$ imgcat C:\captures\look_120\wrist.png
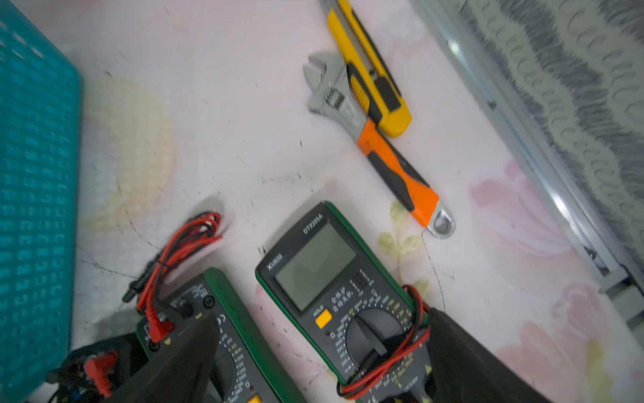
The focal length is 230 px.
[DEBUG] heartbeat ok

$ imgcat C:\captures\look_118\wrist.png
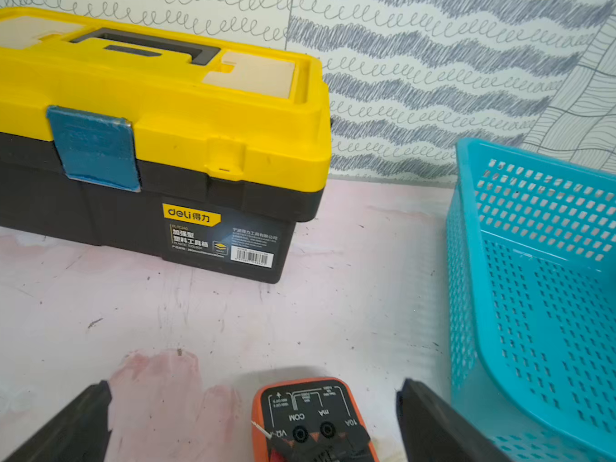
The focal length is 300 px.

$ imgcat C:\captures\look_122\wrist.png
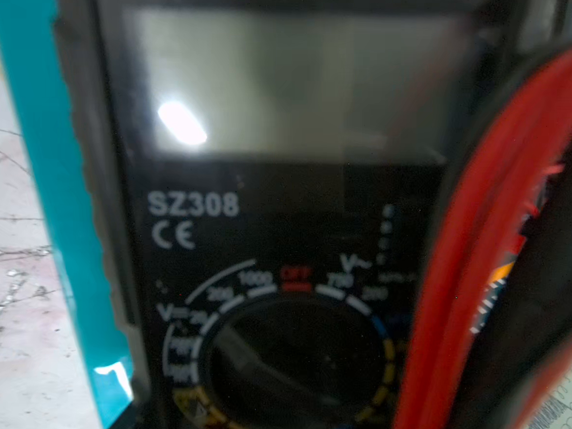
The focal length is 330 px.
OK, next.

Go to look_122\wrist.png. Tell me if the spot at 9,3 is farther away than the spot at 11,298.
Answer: Nope.
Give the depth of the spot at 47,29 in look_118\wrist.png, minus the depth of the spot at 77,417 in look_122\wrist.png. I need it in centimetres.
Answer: 3.4
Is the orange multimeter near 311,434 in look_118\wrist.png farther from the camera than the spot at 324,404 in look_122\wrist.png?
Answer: Yep.
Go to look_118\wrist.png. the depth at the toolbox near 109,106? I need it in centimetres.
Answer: 20.0
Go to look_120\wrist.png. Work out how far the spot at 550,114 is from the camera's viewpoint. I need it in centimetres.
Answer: 23.6
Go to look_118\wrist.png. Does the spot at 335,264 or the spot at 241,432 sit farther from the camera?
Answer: spot at 335,264
